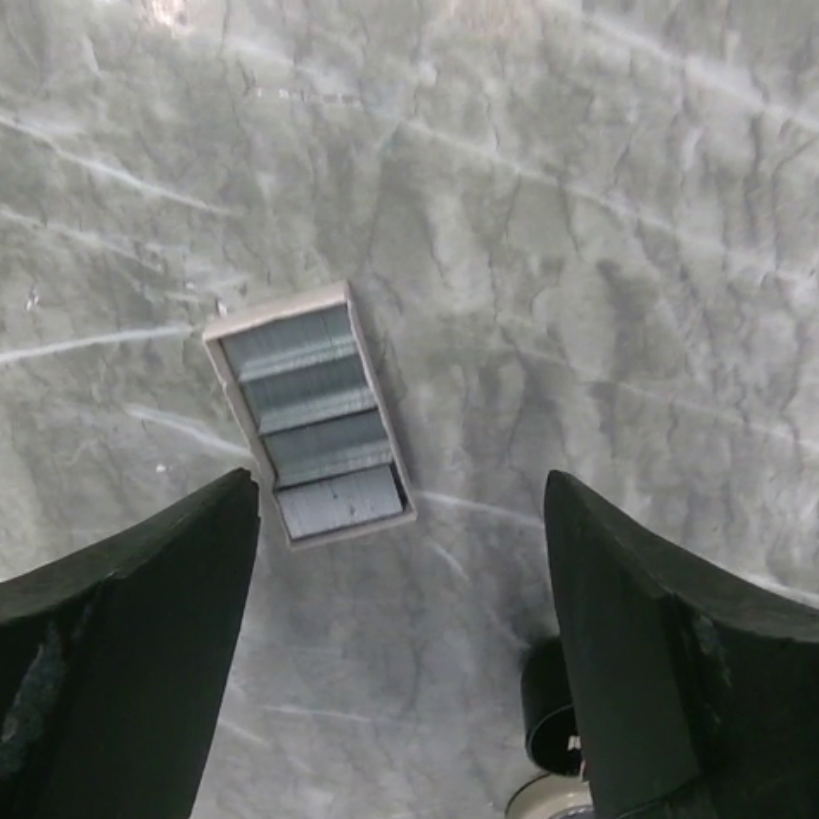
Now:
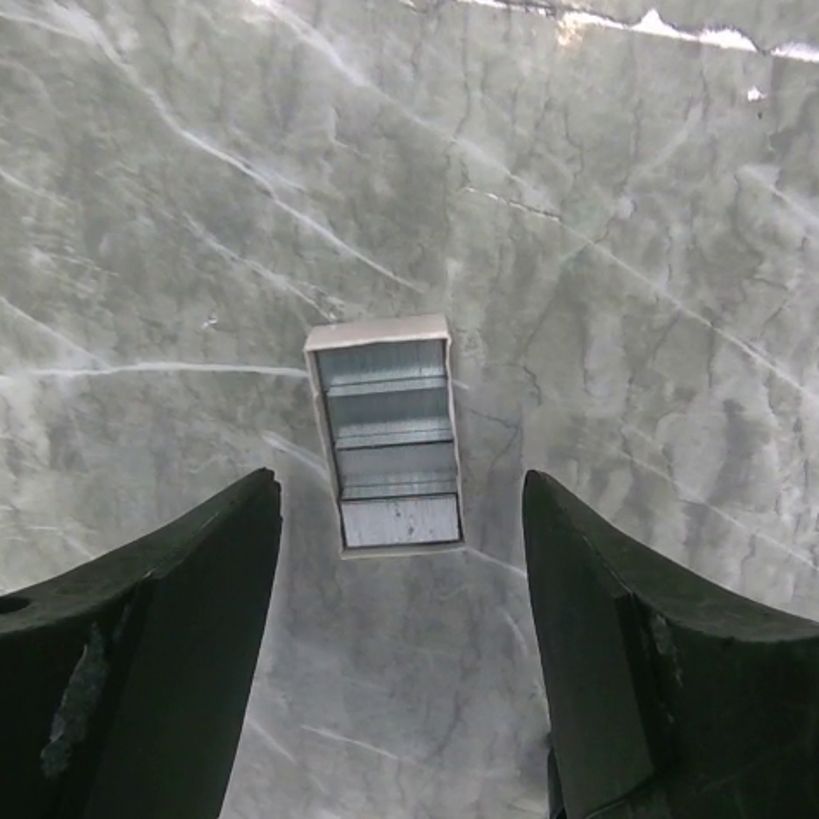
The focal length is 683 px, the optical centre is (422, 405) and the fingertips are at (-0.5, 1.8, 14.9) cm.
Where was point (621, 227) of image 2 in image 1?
[430, 96]
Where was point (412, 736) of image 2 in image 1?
[379, 695]
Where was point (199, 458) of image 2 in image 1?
[69, 449]
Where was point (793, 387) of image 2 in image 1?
[667, 232]
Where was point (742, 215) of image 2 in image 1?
[555, 51]
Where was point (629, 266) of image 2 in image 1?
[452, 138]
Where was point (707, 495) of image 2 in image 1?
[609, 370]
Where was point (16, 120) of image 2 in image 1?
out of view
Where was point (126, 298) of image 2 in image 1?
out of view
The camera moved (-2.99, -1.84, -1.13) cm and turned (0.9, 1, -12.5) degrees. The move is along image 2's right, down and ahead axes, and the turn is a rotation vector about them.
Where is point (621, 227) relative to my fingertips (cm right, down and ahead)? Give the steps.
In image 1: (430, 96)
Lens distortion: small
Without the rotation = (430, 96) rotated by (-0.9, -1, 12.5) degrees = (483, 117)
Shift in x = 483 - 621 = -138 px
Pixels from centre = 483 - 422 = 61 px
Depth = (focal length * move right - pixels from centre * move ahead) / shift = (683 * (-2.99) - 61 * (-1.13)) / (-138) = (-2042.17 - (-68.93)) / (-138) = -1973.24 / (-138) = 14.3 cm
Right of the camera = (x - centre x) * depth / focal length = (621 - 422) * 14.3 / 683 = 4.2 cm
Down from the camera = (y - centre y) * depth / focal length = (227 - 405) * 14.3 / 683 = -3.7 cm
From the fingertips = (right, down, depth) - fingertips = (4.2, -3.7, 14.3) - (-0.5, 1.8, 14.9) = (4.7, -5.5, -0.6) cm
Between the fingers? no
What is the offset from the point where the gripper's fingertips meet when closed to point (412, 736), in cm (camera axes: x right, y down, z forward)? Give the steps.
In image 1: (379, 695)
Lens distortion: small
Without the rotation = (379, 695) rotated by (-0.9, -1, 12.5) degrees = (303, 691)
Shift in x = 303 - 412 = -109 px
Pixels from centre = 303 - 422 = -119 px
Depth = (focal length * move right - pixels from centre * move ahead) / shift = (683 * (-2.99) - (-119) * (-1.13)) / (-109) = (-2042.17 - 134.47) / (-109) = -2176.64 / (-109) = 20.0 cm
Right of the camera = (x - centre x) * depth / focal length = (412 - 422) * 20.0 / 683 = -0.3 cm
Down from the camera = (y - centre y) * depth / focal length = (736 - 405) * 20.0 / 683 = 9.7 cm
From the fingertips = (right, down, depth) - fingertips = (-0.3, 9.7, 20.0) - (-0.5, 1.8, 14.9) = (0.2, 7.9, 5.1) cm
Between the fingers? no
